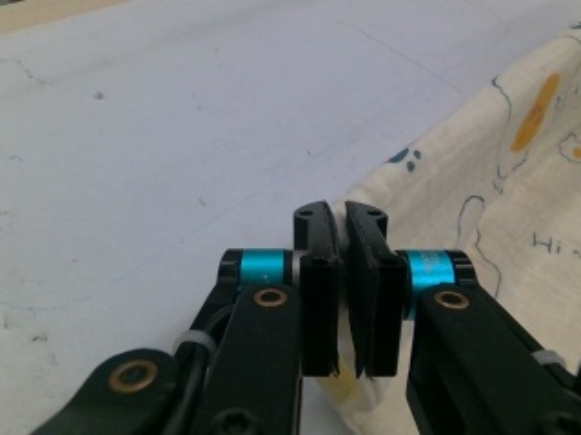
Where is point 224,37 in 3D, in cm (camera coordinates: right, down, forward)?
(-4.7, -12.9, 28.1)

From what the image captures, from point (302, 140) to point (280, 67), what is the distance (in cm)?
7.1

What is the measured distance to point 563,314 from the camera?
17.2cm

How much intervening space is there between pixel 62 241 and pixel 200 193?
2.49 inches

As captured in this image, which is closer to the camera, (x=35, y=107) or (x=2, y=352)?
(x=2, y=352)

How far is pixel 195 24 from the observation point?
28.7cm

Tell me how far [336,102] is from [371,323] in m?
0.191

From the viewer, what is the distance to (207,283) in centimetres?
16.6

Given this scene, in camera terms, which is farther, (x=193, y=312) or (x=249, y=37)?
(x=249, y=37)

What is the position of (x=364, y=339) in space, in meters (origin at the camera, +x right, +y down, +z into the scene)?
(0.016, 0.027, 0.086)

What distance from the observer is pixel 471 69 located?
0.938ft

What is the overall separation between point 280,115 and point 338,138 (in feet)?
0.124

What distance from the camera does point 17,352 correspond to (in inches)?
5.63

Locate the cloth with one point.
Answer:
[549,182]

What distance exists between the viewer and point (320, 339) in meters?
0.082

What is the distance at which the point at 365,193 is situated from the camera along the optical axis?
0.465 feet

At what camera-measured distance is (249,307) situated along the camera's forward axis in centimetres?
6.9

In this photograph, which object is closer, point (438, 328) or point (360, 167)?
point (438, 328)
